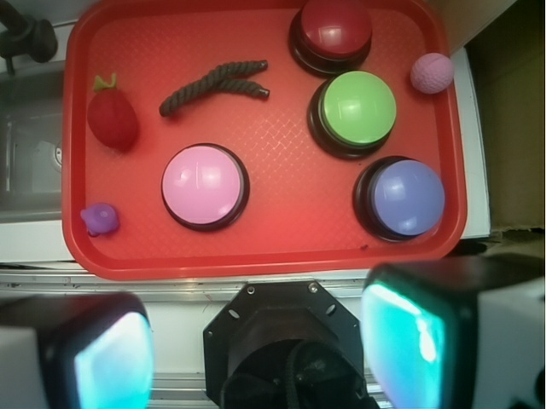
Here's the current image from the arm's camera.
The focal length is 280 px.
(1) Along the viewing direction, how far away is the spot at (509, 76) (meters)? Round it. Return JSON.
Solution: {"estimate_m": 0.29}
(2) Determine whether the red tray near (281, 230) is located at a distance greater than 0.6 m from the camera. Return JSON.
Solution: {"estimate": false}
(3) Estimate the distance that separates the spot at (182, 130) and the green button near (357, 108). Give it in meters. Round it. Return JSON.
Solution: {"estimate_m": 0.18}
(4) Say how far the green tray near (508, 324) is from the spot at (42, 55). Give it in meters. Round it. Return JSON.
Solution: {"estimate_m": null}
